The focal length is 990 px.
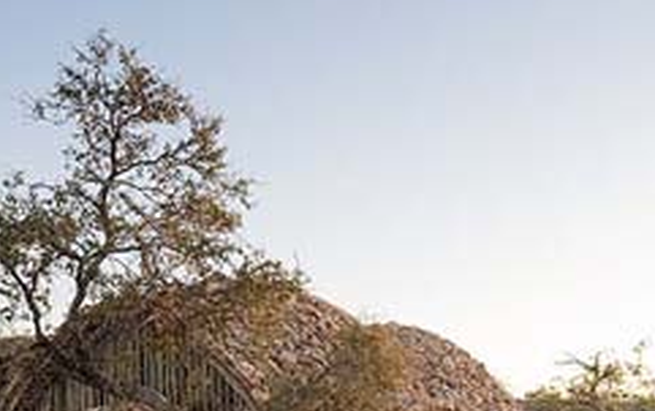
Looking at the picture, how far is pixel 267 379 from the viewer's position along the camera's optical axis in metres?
13.0

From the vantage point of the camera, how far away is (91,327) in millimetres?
9744

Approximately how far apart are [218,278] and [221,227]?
51 cm

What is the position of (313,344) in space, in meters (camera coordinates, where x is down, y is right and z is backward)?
(2.05, -0.18, -14.57)

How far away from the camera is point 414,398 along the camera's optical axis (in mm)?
15145

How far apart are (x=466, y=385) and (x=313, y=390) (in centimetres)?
737

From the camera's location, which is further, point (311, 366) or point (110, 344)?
point (311, 366)

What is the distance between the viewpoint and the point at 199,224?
9.54 m

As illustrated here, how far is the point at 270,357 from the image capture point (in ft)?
44.8

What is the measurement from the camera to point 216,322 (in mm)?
9808

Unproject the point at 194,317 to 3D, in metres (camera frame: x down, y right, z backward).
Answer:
(1.08, -1.24, -9.65)

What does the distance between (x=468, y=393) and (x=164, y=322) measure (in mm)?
8789

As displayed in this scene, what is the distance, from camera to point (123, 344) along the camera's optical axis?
34.2 feet

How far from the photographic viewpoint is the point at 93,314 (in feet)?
31.4

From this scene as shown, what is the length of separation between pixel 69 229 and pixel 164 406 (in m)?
1.80

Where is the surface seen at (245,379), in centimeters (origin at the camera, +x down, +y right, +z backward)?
(230, -105, -1312)

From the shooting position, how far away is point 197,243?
374 inches

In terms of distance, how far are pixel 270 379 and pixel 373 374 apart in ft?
7.31

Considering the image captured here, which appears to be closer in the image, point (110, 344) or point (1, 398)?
point (110, 344)

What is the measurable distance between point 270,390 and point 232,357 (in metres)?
1.69
